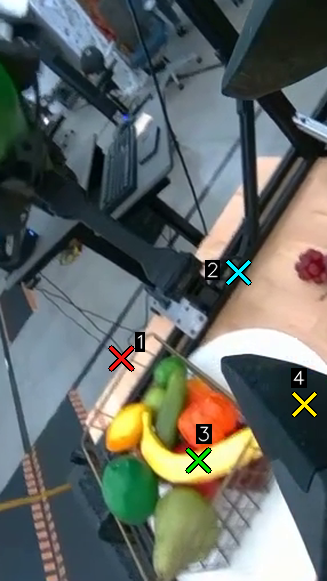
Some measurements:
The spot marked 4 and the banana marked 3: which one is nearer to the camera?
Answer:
Of the spot marked 4 and the banana marked 3, the one in front from the camera's view is the spot marked 4.
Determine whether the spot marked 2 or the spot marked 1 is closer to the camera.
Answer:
For the spot marked 2 versus the spot marked 1, closer to the camera is the spot marked 2.
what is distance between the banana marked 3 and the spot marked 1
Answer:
Going straight from the banana marked 3 to the spot marked 1 covers 197.5 cm.
